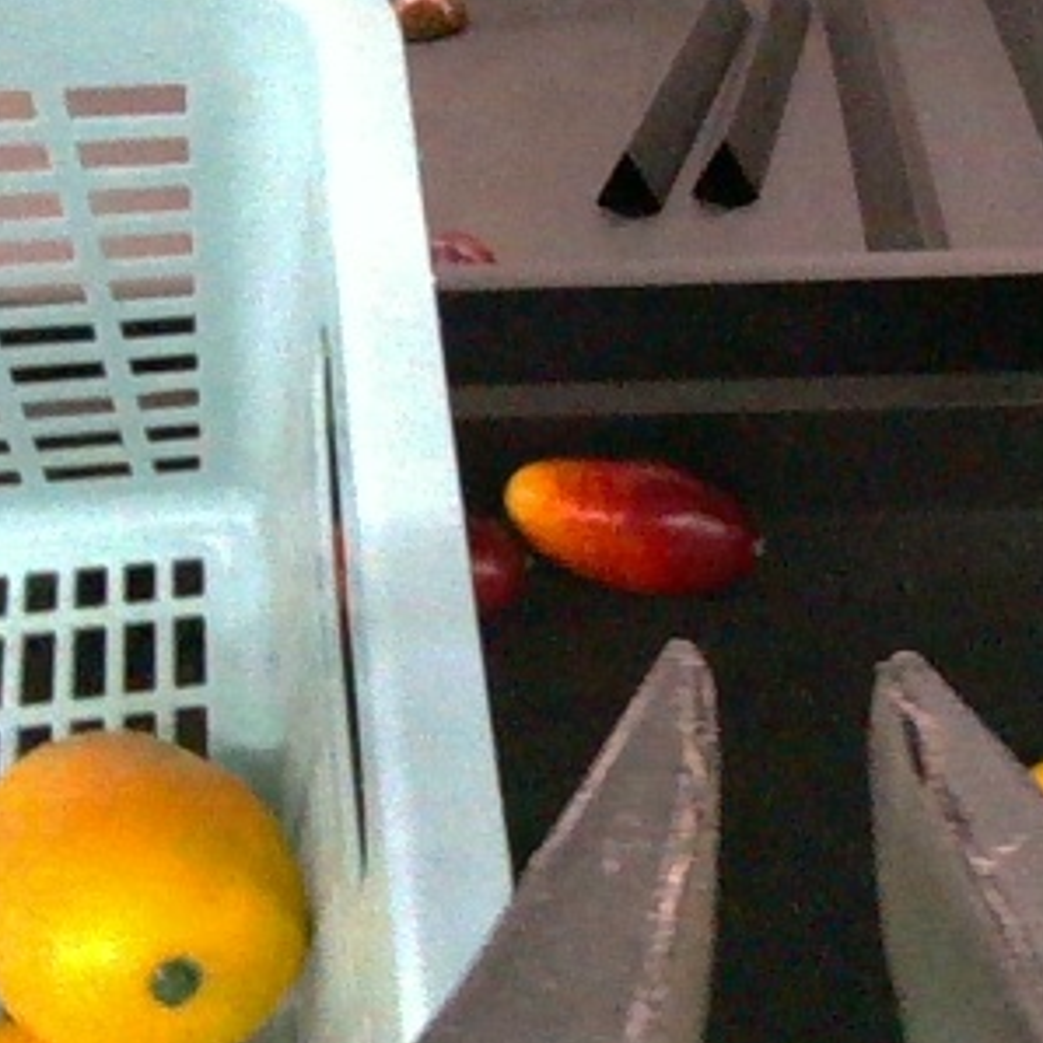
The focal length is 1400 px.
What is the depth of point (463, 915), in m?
0.193
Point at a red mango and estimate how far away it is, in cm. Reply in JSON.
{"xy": [638, 519], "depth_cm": 66.4}
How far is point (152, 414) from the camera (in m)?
0.380
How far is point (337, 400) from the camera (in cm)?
25.8
